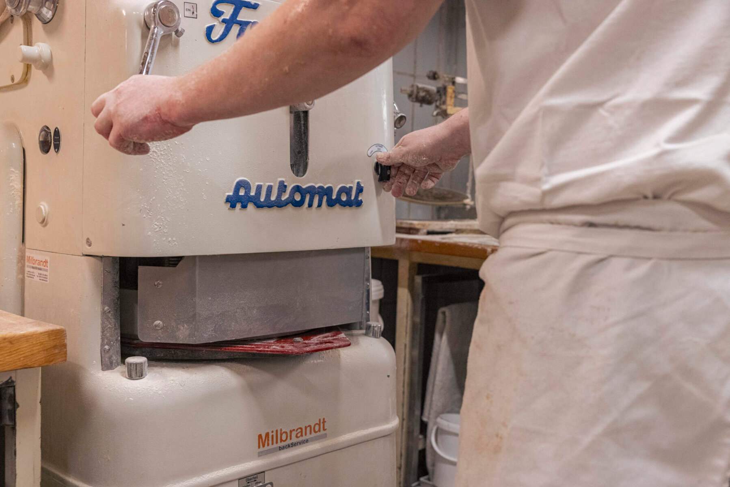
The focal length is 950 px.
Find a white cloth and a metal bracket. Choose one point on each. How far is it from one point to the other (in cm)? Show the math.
White cloth: at (448, 367), depth ≈ 236.4 cm
Metal bracket: at (110, 314), depth ≈ 137.9 cm
Gap in the image plane ≈ 61.0 cm
Depth gap = 236.4 - 137.9 = 98.5 cm
Straight-line distance = √(gap in the image plane² + depth gap²) = √(61.0² + 98.5²) = 115.9 cm
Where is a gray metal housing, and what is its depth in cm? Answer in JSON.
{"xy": [252, 294], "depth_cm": 143.1}
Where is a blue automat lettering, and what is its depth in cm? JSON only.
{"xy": [294, 195], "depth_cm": 144.3}
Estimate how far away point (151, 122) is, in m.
1.209
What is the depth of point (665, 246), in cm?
110.0
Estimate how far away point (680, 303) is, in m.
1.096
